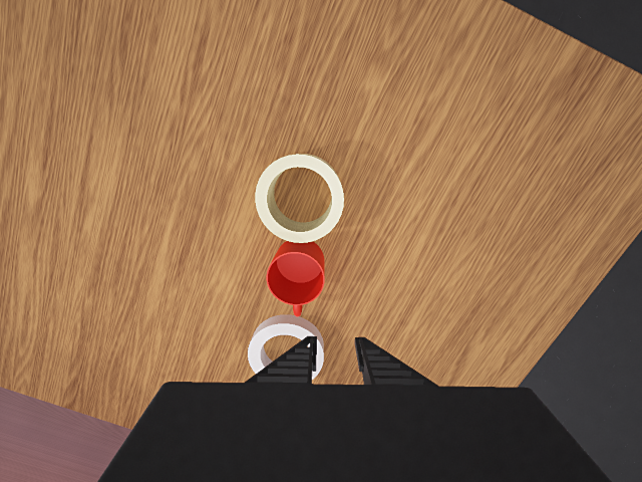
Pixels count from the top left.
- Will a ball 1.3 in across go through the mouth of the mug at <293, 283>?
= Yes
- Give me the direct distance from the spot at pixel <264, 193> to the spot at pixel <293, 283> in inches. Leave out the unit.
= 5.6
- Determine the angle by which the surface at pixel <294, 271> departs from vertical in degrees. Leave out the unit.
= 90
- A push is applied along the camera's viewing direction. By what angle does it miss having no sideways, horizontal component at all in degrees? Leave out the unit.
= 18
